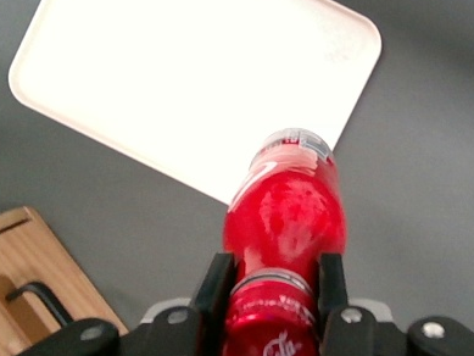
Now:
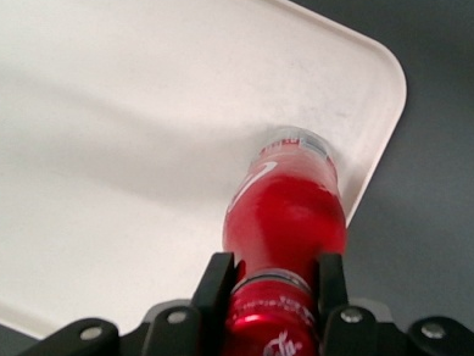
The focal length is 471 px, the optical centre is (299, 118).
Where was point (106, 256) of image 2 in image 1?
[209, 132]
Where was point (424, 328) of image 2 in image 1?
on the gripper
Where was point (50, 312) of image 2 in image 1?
[176, 164]
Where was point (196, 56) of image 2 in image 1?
[265, 24]
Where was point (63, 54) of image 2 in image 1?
[195, 20]
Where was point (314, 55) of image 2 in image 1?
[328, 25]
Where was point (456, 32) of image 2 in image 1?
[404, 16]
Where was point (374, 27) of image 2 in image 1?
[360, 11]
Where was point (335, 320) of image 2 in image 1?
on the gripper
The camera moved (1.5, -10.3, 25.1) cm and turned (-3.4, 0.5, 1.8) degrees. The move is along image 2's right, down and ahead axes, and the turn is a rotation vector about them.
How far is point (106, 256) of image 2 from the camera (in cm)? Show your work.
Same point in image 1: (209, 132)
Lens distortion: small
Without the rotation = (209, 132) rotated by (3.4, -0.5, -1.8) degrees = (205, 107)
Shift in y = 107 − 256 = -149 px
Pixels from centre = 107 − 118 = -11 px
Depth = (focal length × move down − pixels from centre × move ahead) ÷ shift = (471 × (-10.3) − (-11) × 25.1) ÷ (-149) = (-4851.3 − (-276.1)) ÷ (-149) = -4575.2 ÷ (-149) = 30.7 cm
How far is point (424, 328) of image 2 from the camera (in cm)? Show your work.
Same point in image 1: it moves with the camera, so can't triangulate
Depth by eye ≈ 10.2 cm
